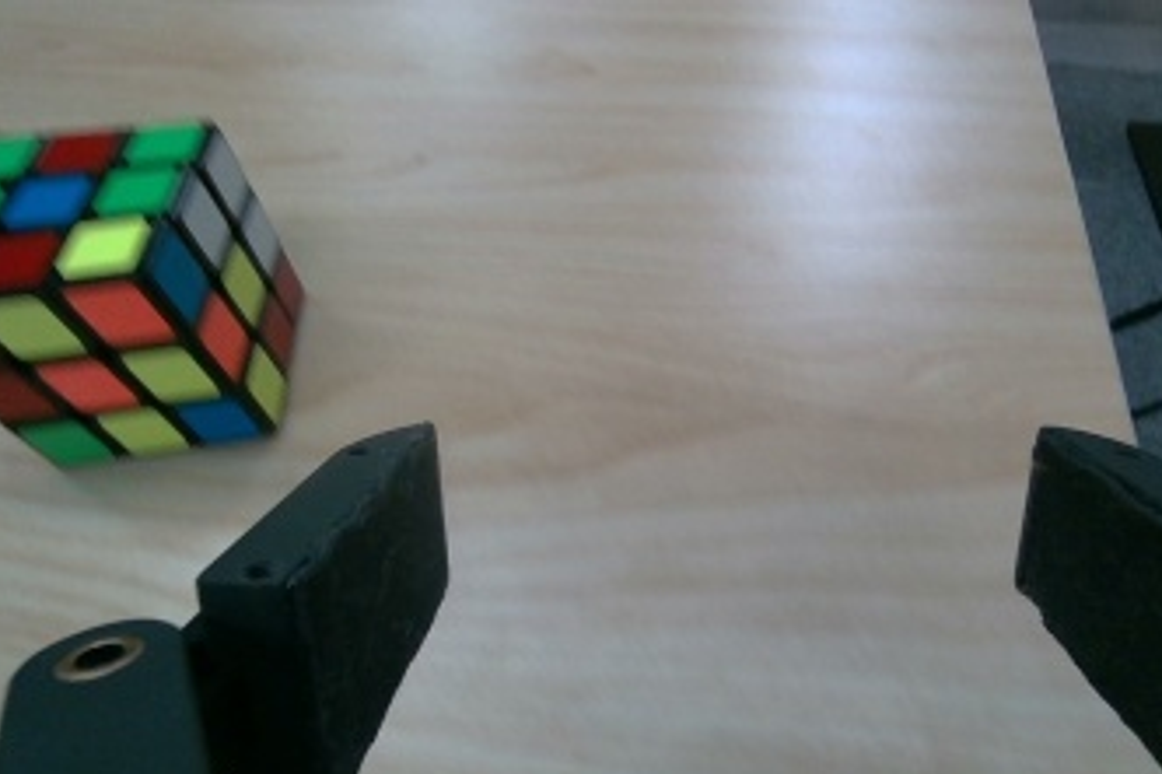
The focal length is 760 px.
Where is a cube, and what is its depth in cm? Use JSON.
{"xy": [117, 295], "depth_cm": 16.0}
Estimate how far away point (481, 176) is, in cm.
26.2
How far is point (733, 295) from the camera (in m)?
0.222
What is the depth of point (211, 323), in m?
0.178
